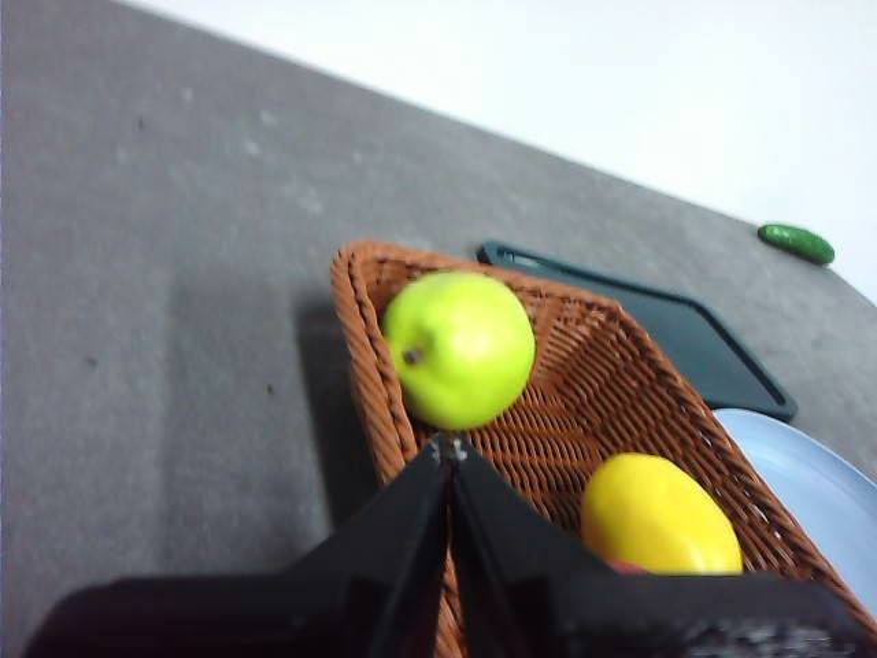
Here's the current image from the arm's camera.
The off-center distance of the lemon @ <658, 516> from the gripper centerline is 8.1 centimeters right.
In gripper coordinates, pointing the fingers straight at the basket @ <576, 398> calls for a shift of 7.7 centimeters right and 9.9 centimeters down.
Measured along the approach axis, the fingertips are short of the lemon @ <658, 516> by 8.5 centimeters.
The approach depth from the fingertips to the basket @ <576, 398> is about 22.4 centimeters.
